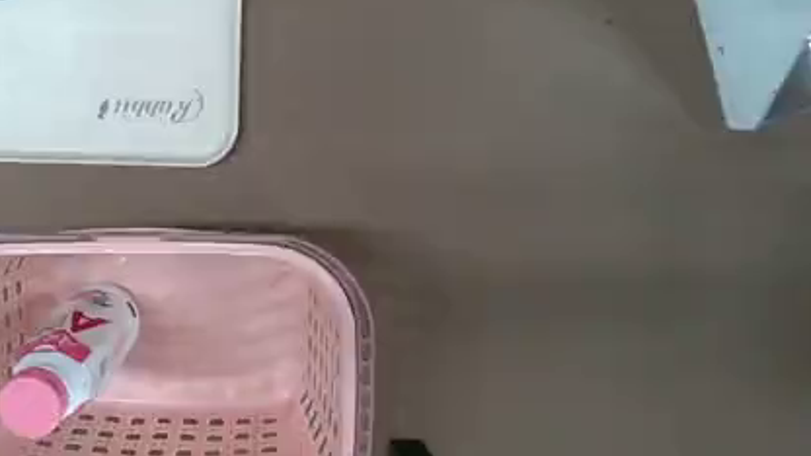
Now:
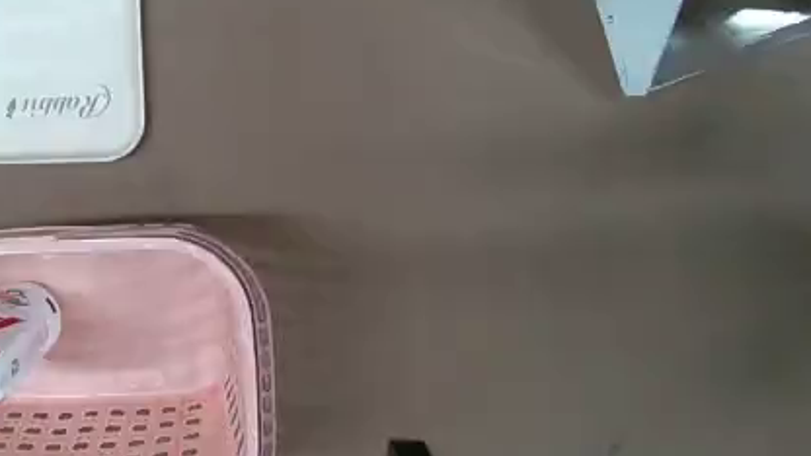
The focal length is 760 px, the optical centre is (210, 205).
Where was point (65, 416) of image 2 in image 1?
[137, 421]
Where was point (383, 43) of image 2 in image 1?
[482, 64]
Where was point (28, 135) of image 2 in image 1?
[118, 136]
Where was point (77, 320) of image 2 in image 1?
[155, 325]
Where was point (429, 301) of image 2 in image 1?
[514, 327]
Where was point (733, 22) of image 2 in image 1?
out of view
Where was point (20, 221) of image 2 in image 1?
[104, 222]
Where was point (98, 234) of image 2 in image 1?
[202, 238]
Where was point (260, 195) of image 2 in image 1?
[347, 210]
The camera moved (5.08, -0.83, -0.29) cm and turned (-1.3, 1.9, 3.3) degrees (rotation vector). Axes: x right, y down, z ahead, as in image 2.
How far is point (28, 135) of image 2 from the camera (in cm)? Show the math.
Match in image 1: (118, 136)
Lens distortion: small
With the camera's turn undone = (118, 136) rotated by (1.3, -1.9, -3.3) degrees = (88, 124)
Parallax in x = 88 - 28 = 60 px
Pixels from centre = 88 - 210 = -122 px
Depth = (focal length * move right - pixels from centre * move ahead) / parallax = (760 * 5.08 - (-122) * (-0.29)) / 60 = (3860.8 - 35.38) / 60 = 3825.42 / 60 = 63.8 cm
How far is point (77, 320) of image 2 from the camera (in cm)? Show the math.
Match in image 1: (155, 325)
Lens distortion: small
With the camera's turn undone = (155, 325) rotated by (1.3, -1.9, -3.3) degrees = (136, 311)
Parallax in x = 136 - 77 = 59 px
Pixels from centre = 136 - 210 = -74 px
Depth = (focal length * move right - pixels from centre * move ahead) / parallax = (760 * 5.08 - (-74) * (-0.29)) / 59 = (3860.8 - 21.46) / 59 = 3839.34 / 59 = 65.1 cm
